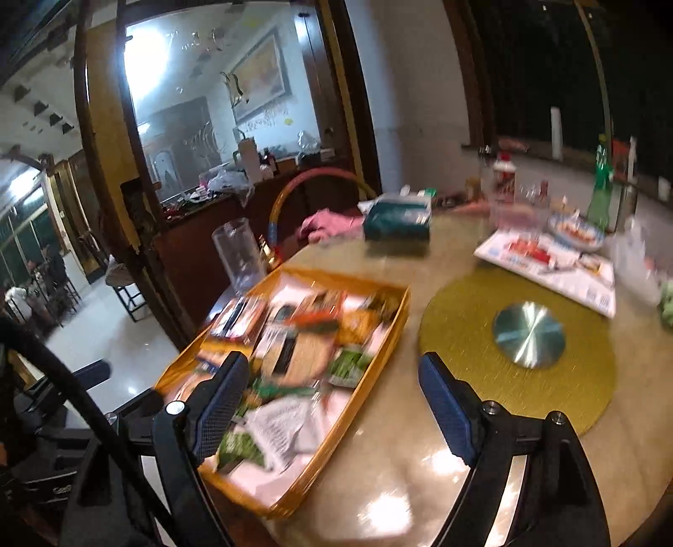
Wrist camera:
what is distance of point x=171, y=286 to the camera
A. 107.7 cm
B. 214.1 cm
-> A
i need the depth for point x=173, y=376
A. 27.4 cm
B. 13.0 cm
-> A
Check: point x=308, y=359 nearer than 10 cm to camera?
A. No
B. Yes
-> A
